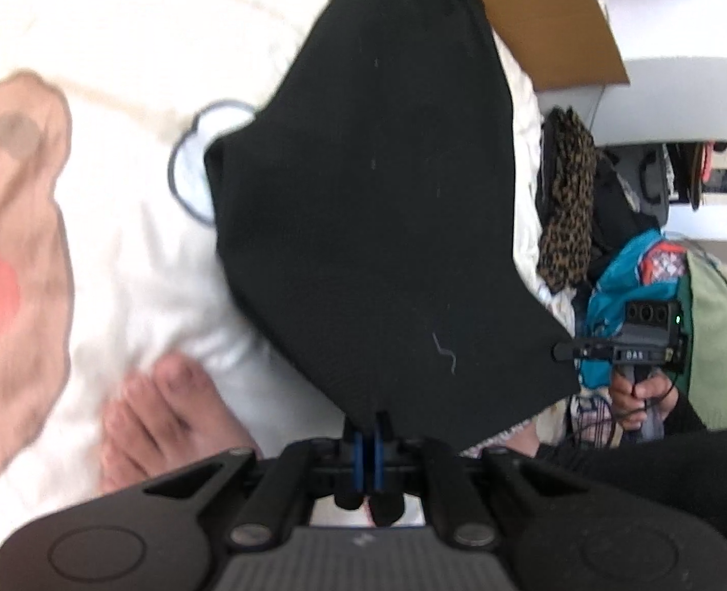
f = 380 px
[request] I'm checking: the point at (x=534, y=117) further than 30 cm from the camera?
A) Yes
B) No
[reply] A) Yes
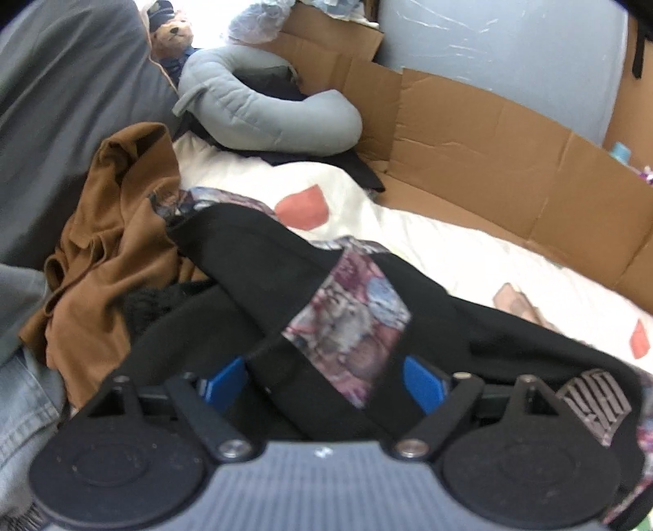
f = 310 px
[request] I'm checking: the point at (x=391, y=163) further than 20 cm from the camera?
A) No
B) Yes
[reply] B) Yes
